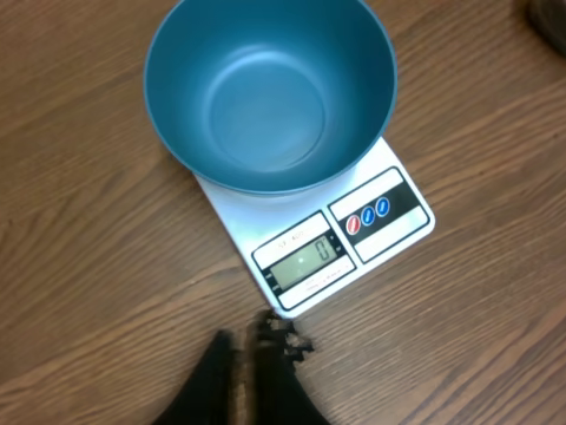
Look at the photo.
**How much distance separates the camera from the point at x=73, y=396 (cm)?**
The depth is 29.4 cm.

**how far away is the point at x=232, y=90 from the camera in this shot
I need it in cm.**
The camera is 31.5 cm from the point at x=232, y=90.

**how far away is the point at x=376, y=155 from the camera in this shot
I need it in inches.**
Its depth is about 12.9 in.

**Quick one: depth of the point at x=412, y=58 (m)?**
Roughly 0.377 m.

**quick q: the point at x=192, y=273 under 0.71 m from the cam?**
Yes

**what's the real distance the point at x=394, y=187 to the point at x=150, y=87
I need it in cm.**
Roughly 20.5 cm.

